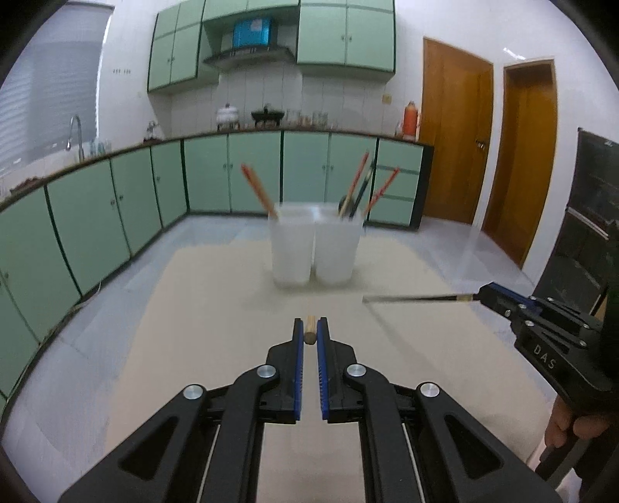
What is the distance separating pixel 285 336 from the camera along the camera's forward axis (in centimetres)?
31.3

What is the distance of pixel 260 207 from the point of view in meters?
2.002

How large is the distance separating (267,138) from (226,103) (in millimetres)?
907

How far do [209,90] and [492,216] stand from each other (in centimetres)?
343.8

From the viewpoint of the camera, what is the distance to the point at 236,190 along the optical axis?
6.333ft

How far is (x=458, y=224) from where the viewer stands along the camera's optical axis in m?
2.306

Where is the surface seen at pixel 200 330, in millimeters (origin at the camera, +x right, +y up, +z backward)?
(-157, -96, -307)

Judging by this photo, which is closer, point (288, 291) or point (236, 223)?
point (288, 291)

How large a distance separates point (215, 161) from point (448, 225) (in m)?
2.403

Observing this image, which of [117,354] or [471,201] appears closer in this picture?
[117,354]

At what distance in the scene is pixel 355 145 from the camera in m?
1.631

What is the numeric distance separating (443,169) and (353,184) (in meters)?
2.335

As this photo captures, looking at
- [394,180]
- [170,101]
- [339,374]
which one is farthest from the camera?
[170,101]

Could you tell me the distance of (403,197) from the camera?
179.3 centimetres

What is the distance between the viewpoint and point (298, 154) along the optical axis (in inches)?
67.74

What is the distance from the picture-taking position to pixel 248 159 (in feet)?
5.833

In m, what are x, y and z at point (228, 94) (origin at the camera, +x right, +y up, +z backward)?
(-0.836, 1.748, -1.904)

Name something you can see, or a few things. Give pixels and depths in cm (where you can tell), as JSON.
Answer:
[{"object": "wooden chopstick", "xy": [310, 324]}, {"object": "desk", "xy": [194, 310], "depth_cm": 34.1}, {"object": "white holder", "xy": [313, 248], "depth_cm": 39.5}]
